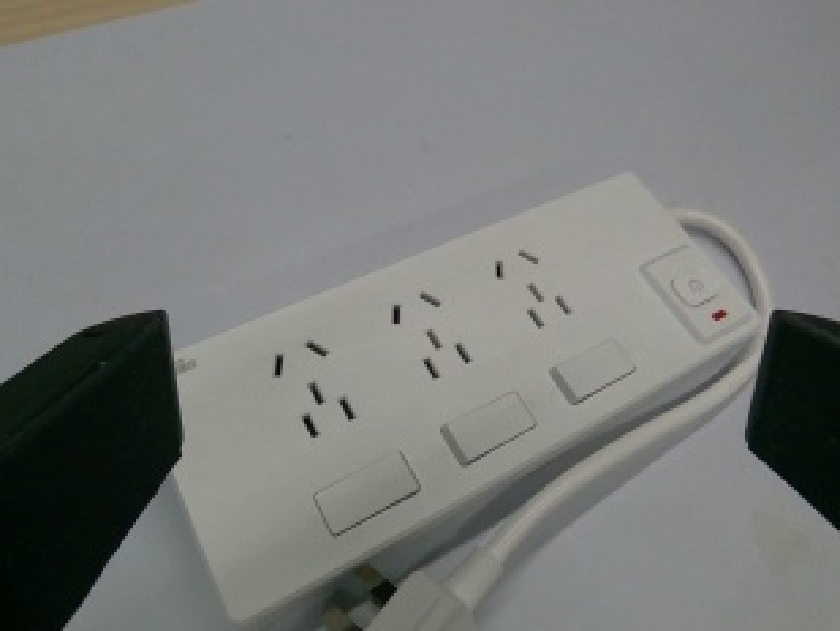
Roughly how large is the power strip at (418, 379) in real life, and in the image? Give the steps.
Actual span ≈ 20.8 cm
Endpoints: (185, 506), (687, 234)
Apparent span = sqrt((687 - 185)^2 + (506 - 234)^2) = 571 px
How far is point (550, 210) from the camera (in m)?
0.238
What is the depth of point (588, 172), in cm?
28.4
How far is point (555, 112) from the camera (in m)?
0.301
